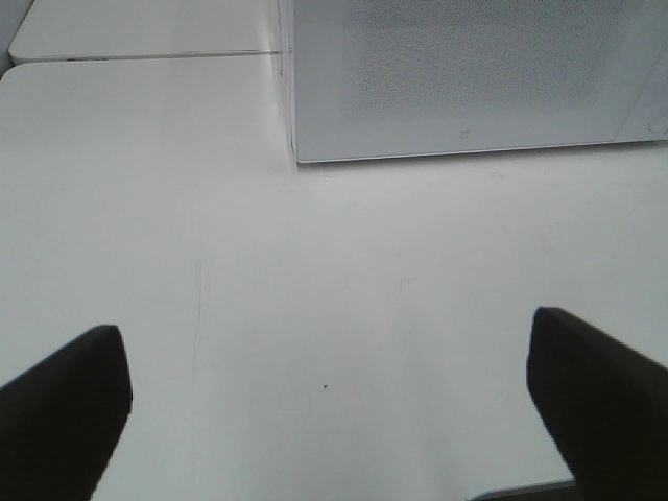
Input: Give the depth of the surface at (x=239, y=449) relative to the camera. Measure in inches. Roughly is fine. Return JSON.
Output: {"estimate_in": 14}
Input: depth from camera for the surface at (x=453, y=329)
Measure in inches. Roughly is fine. Return JSON.
Output: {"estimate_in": 17}
Input: distance from camera to the surface at (x=469, y=229)? Measure in inches. Roughly is fine. Return JSON.
Output: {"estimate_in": 20}
Input: In this image, is the surface at (x=649, y=222) over 9 inches away from the camera? Return JSON.
Output: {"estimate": true}
Input: Along the viewing direction, how far away is the surface at (x=101, y=467)? Measure in inches. Roughly is fine. Return JSON.
Output: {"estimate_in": 4}
Input: How far back from the lens is the surface at (x=176, y=42)? Measure in inches. Roughly is fine. Return JSON.
Output: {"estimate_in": 29}
